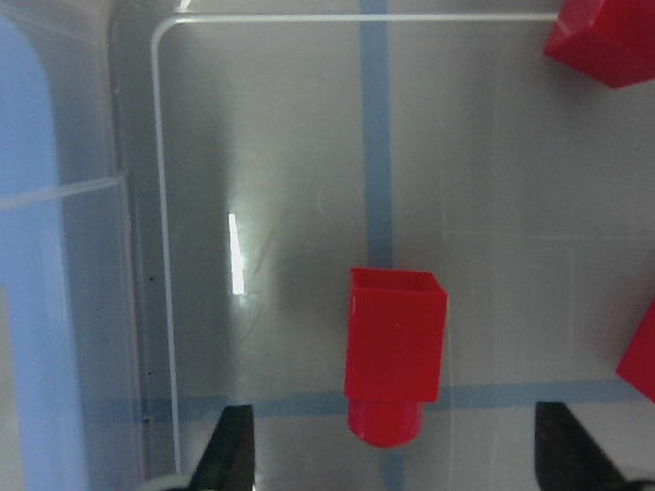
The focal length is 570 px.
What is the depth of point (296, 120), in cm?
21.8
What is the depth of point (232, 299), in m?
0.23
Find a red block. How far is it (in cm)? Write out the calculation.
Position in the image: (398, 307)
Endpoints: (389, 447), (399, 271)
Apparent size = √((399 − 389)² + (447 − 271)²) = 176 px
True size ≈ 6.0 cm
Depth = focal length × true size ÷ apparent size = 570 × 6.0 ÷ 176 = 19.4 cm
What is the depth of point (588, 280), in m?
0.23
